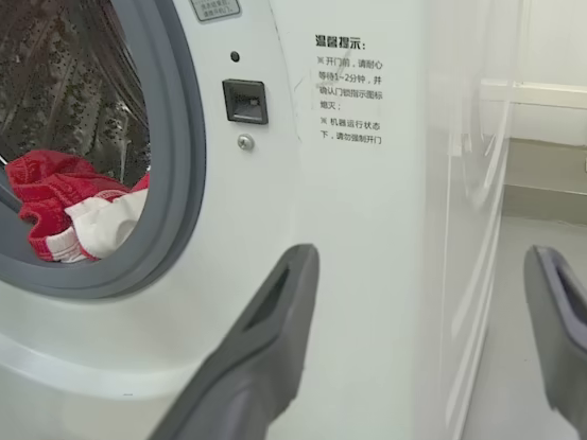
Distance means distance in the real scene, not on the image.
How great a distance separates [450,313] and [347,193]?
0.477 ft

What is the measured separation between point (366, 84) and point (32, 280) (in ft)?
1.087

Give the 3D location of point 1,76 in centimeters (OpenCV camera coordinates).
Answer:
(-31.6, -15.9, 62.0)

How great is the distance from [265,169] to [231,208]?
0.039m

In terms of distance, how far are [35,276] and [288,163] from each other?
256 millimetres

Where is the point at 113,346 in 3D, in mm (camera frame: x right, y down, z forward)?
(-132, 93, 431)

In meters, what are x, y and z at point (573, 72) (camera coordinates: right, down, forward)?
(0.545, -0.289, 0.920)

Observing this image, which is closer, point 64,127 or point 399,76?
point 399,76

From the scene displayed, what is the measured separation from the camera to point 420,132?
0.210 metres

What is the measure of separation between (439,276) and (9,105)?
1.777 feet

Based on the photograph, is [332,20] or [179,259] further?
[179,259]

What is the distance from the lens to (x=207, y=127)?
28.6 cm

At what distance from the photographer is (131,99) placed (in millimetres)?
736

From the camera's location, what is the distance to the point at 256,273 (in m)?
0.322

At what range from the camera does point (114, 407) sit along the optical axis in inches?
17.16

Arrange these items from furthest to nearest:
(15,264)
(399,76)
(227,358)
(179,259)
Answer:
1. (15,264)
2. (179,259)
3. (399,76)
4. (227,358)

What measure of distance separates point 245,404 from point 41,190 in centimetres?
45.3

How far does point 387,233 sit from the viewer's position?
0.243 meters

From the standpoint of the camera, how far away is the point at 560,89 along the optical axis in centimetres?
90.2

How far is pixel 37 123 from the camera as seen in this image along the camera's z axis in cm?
64.9

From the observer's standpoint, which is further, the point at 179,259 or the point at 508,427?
the point at 508,427

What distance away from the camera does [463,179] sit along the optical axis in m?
0.304

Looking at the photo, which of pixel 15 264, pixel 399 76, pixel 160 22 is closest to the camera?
pixel 399 76
